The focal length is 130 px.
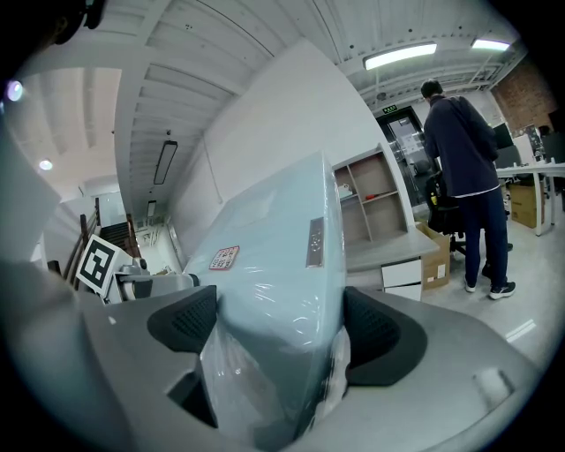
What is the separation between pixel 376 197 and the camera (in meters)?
0.752

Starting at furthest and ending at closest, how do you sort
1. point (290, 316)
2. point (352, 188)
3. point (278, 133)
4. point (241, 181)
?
point (241, 181), point (278, 133), point (352, 188), point (290, 316)

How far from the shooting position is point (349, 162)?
2.596 feet

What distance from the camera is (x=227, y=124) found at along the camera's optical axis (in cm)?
146.9

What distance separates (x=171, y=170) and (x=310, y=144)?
3.074 m

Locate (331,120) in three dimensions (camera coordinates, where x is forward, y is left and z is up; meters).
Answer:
(0.868, -0.391, 0.831)

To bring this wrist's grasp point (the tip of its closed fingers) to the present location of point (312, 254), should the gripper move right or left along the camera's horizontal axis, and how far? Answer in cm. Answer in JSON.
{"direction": "right", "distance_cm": 2.5}

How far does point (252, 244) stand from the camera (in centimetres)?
11.1

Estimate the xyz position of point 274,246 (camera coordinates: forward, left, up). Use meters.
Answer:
(0.100, 0.006, -0.017)

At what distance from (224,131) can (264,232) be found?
6.740 ft

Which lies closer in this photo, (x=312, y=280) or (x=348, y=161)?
(x=312, y=280)

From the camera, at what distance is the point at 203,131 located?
5.853 feet

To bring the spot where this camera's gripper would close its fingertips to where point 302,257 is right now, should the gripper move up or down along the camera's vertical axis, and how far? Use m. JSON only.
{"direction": "up", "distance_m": 0.033}

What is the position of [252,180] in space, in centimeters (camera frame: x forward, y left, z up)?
(142.0, 32.6, 49.3)

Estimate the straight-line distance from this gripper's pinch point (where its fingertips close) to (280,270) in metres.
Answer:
0.033

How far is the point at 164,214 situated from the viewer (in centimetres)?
399.9

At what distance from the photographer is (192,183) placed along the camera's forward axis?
88.97 inches

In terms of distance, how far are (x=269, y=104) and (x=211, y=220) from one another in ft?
6.131

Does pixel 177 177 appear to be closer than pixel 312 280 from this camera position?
No

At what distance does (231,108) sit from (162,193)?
329.8 cm

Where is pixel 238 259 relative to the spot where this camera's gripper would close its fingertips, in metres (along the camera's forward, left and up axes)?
(0.002, 0.030, 0.023)

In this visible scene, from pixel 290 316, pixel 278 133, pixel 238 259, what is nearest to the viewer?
pixel 290 316

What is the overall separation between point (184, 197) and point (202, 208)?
3.067 feet

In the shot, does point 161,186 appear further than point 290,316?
Yes

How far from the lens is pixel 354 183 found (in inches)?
31.35

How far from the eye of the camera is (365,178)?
2.796 ft

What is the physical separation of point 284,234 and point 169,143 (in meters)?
2.195
